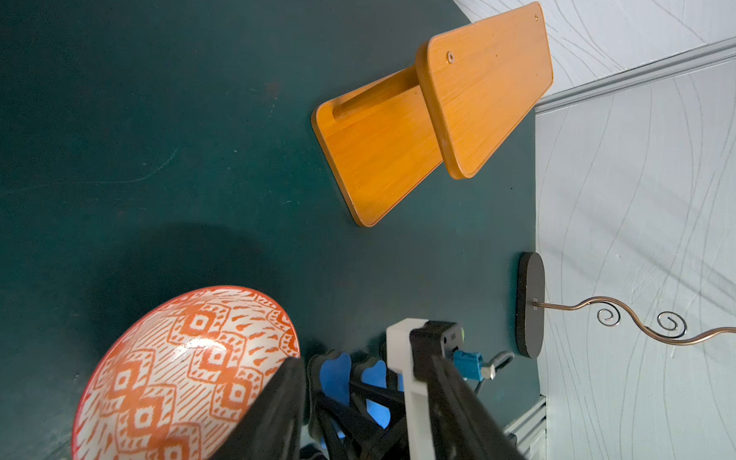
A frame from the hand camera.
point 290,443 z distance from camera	86 mm.
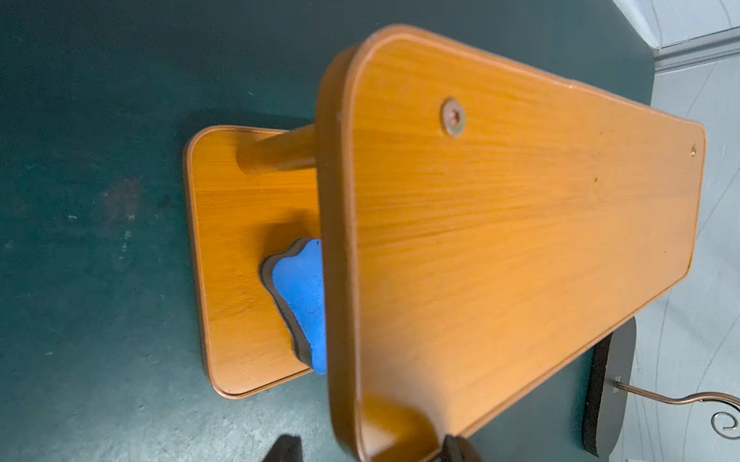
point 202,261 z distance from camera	180 mm.
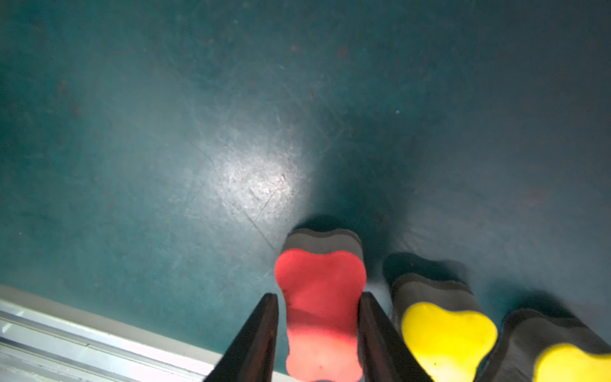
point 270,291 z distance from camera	121 mm.
